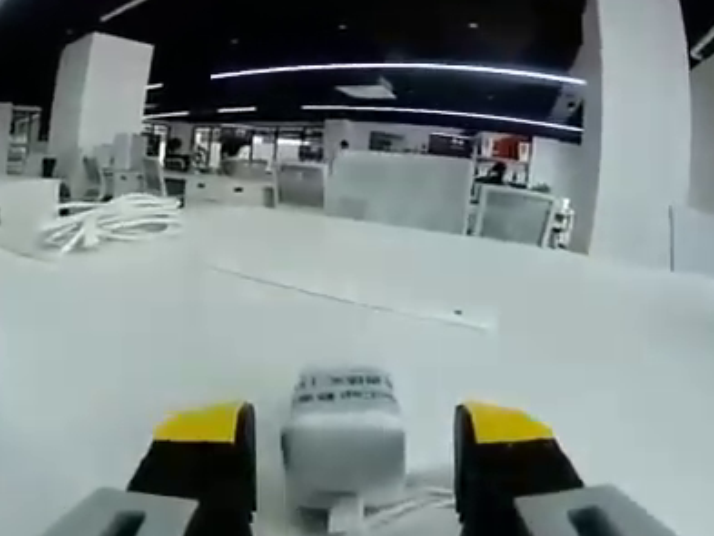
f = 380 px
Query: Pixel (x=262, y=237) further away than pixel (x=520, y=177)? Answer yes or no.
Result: No.
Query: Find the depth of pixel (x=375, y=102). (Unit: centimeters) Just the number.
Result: 443.4
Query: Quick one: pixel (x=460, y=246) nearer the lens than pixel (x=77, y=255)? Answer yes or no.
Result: No.
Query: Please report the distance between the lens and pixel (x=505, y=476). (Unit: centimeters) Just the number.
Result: 6.9
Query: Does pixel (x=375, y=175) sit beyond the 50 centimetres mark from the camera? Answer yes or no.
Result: Yes.
